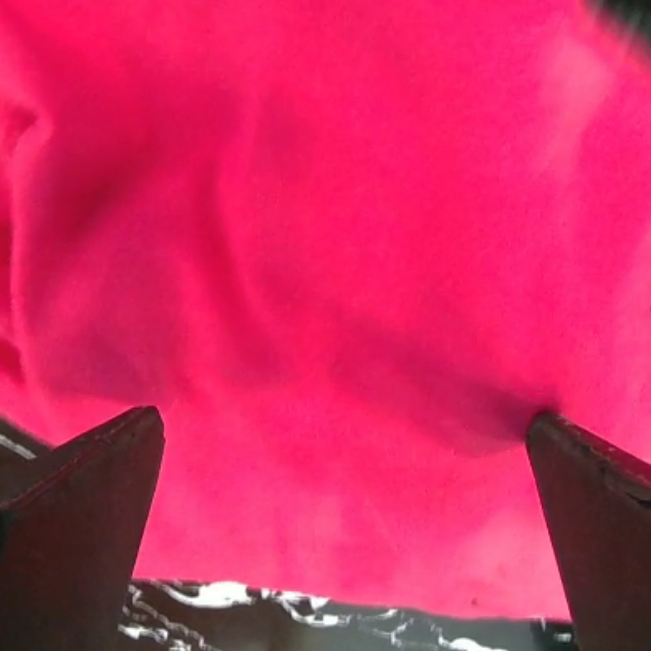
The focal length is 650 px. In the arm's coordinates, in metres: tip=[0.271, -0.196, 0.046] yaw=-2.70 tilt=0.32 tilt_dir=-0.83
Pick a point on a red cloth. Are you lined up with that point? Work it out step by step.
Red cloth: at (353, 206)
Spot straight below the gripper: (347, 418)
Offset right in the image: about 0.000 m
Offset up in the image: about 0.052 m
Image right, in the arm's axes = (cos(yaw), sin(yaw)) = (cos(-2.70), sin(-2.70)) = (-0.904, -0.427)
Image up, in the arm's axes = (-sin(yaw), cos(yaw)) = (0.427, -0.904)
Move = offset right * image right + offset up * image up = 0.000 * (-0.904, -0.427) + 0.052 * (0.427, -0.904) = (0.022, -0.047) m
New position = tip + move = (0.271, -0.196) + (0.022, -0.047) = (0.293, -0.243) m
Distance to move = sqrt(0.022^2 + (-0.047)^2) = 0.052 m
Lined up (within 0.02 m)? 0.052 >= 0.02, so no
